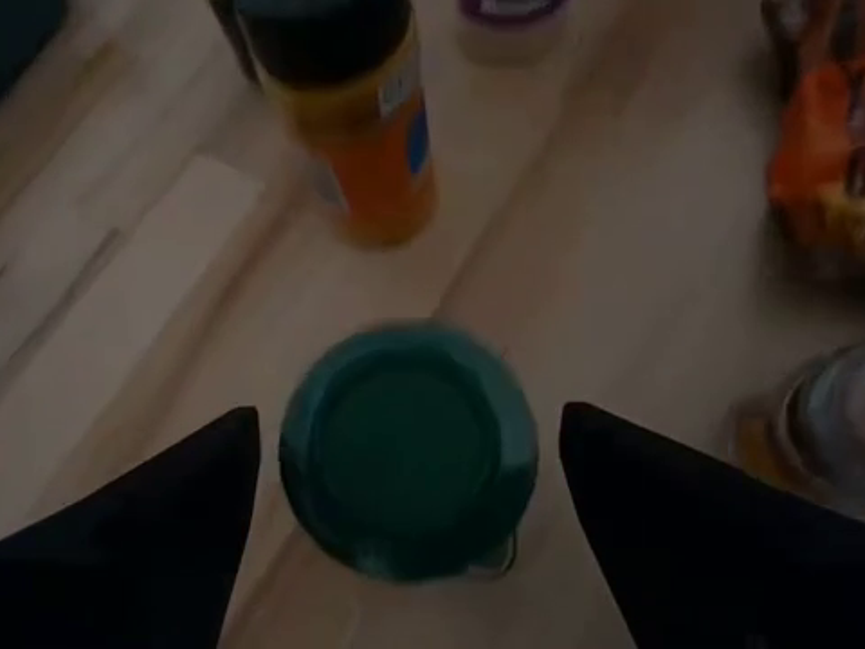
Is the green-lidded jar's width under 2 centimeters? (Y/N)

N

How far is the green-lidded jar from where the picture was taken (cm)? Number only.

9.9

